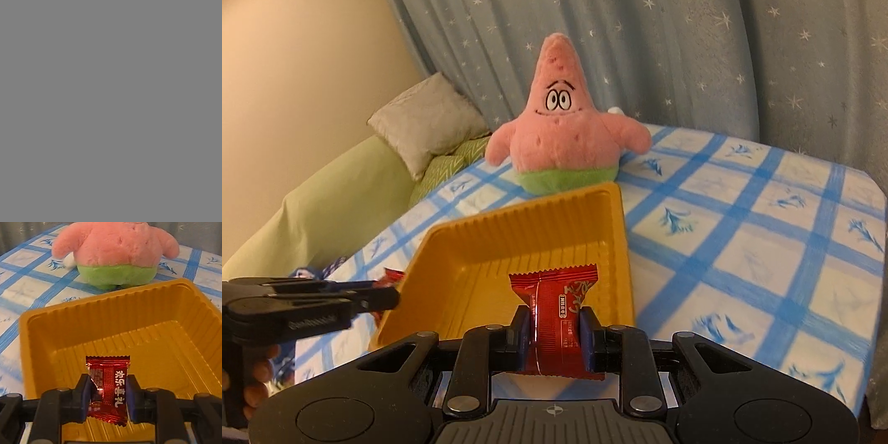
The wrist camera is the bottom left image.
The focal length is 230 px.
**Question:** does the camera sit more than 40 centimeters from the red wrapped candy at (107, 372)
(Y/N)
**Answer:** N

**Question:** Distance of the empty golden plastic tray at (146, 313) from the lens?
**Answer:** 36.4 centimeters

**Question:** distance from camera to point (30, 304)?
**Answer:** 42.4 centimeters

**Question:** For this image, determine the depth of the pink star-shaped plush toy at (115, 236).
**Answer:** 36.1 centimeters

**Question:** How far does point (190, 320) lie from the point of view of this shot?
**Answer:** 35.4 centimeters

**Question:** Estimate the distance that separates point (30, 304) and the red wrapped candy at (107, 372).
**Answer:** 31.5 centimeters

